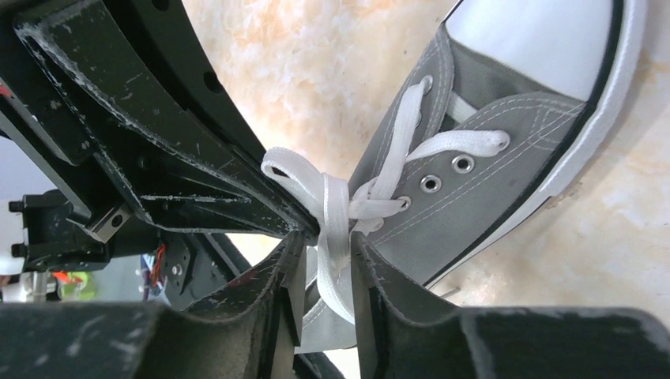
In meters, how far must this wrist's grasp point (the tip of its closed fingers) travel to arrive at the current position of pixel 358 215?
0.018

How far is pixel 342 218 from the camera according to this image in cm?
14.6

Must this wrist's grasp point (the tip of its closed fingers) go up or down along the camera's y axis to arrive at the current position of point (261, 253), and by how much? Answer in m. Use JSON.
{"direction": "down", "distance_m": 0.038}

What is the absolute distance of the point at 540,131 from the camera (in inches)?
5.33

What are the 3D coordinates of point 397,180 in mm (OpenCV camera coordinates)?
(28, -5, 152)

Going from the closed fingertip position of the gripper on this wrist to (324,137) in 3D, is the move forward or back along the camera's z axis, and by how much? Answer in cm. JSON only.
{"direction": "forward", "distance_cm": 11.6}

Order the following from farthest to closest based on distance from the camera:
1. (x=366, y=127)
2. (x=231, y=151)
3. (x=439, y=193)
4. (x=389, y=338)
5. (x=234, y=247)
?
(x=234, y=247) → (x=366, y=127) → (x=439, y=193) → (x=231, y=151) → (x=389, y=338)

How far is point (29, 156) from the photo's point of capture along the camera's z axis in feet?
0.404

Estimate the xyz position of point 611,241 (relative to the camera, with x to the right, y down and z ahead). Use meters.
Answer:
(0.123, 0.022, 0.150)

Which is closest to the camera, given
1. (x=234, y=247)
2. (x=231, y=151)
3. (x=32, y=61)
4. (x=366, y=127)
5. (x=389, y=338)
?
(x=389, y=338)

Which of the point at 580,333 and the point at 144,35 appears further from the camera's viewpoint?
the point at 144,35

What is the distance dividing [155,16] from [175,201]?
0.083 m

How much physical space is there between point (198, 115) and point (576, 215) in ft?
0.568

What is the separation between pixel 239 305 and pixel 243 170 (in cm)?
7.5

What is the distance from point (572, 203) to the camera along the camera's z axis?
0.159m

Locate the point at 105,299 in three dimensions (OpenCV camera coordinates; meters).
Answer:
(-0.460, 0.216, 0.676)

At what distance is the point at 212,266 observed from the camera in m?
0.384

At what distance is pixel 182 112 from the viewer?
124mm

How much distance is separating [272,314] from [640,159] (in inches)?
6.42

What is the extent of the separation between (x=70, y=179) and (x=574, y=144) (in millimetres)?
203

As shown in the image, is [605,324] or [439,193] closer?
[605,324]

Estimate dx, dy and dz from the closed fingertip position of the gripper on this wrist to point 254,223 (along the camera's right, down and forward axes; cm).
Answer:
(-3.4, -0.6, 1.0)

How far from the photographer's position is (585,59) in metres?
0.126

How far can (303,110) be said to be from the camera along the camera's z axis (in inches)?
11.07

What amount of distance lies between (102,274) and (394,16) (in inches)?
28.62

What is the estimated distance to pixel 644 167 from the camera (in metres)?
0.142

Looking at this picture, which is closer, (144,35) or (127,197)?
(144,35)
